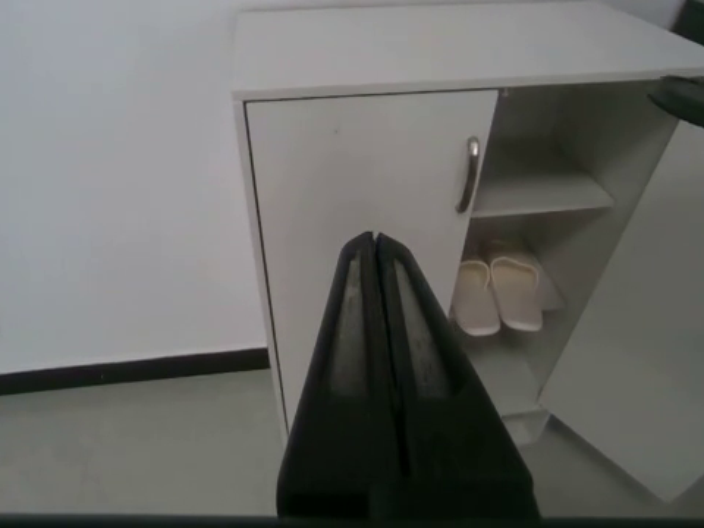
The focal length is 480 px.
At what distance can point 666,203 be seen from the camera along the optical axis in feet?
2.083

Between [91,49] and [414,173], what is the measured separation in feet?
1.674

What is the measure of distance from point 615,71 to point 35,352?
46.21 inches

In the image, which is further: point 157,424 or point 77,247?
point 157,424

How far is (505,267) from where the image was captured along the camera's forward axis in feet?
2.951

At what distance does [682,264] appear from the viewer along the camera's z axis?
0.652 metres

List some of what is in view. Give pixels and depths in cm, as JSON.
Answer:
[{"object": "shelf", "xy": [536, 191], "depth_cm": 75.1}]

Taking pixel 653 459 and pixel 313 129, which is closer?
pixel 313 129

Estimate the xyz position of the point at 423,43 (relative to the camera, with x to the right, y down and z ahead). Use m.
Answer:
(0.082, -0.255, 0.558)

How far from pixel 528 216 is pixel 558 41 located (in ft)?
1.548

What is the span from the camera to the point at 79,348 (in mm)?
1041

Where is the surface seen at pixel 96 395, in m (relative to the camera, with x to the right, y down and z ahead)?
(-0.607, 0.311, 1.108)

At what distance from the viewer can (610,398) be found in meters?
0.831

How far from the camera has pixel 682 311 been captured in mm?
677

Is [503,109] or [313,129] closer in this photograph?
[313,129]

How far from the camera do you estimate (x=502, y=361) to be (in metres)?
1.049

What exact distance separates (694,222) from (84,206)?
932 mm

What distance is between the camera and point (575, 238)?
83.7cm
